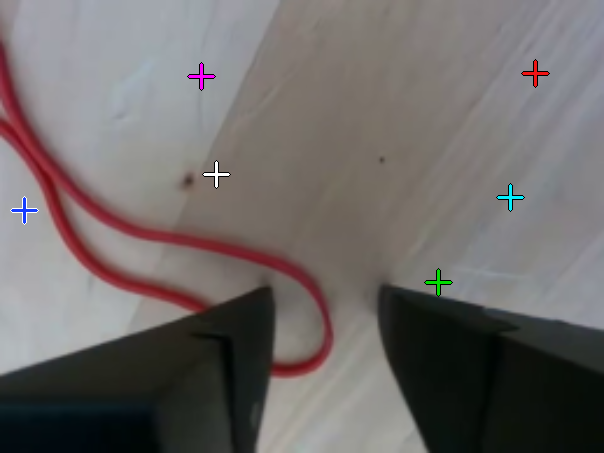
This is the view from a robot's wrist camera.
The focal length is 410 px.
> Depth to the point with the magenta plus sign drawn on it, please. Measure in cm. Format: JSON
{"answer_cm": 8}
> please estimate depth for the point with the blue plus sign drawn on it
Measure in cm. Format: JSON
{"answer_cm": 9}
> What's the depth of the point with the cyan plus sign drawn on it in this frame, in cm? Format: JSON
{"answer_cm": 10}
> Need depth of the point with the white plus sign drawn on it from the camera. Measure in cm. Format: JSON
{"answer_cm": 9}
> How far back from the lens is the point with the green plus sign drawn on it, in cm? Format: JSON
{"answer_cm": 11}
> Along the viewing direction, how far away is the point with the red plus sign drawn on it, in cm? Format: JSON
{"answer_cm": 9}
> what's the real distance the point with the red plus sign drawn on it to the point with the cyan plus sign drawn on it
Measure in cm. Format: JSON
{"answer_cm": 3}
